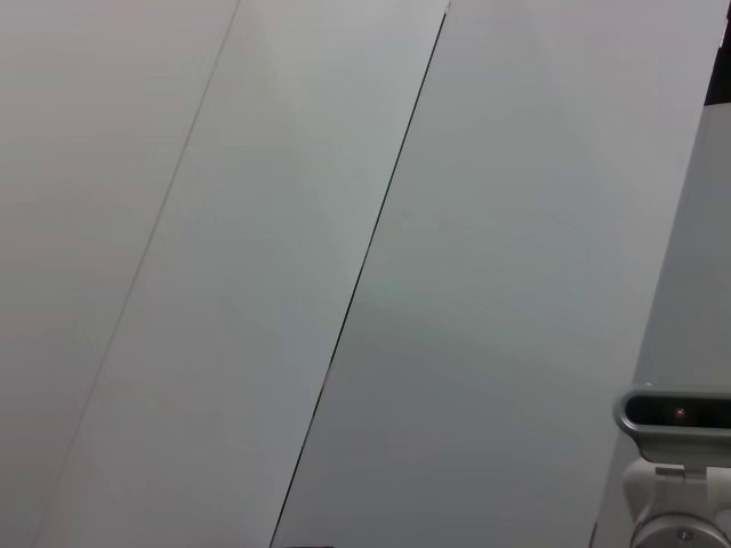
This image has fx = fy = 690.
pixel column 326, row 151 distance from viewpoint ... 88.5 centimeters.
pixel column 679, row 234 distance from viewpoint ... 153.7 centimeters.
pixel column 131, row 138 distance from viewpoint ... 64.3 centimeters.
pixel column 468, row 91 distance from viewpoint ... 104.2 centimeters.
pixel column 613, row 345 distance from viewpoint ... 87.7 centimeters.
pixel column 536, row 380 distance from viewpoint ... 88.7 centimeters.
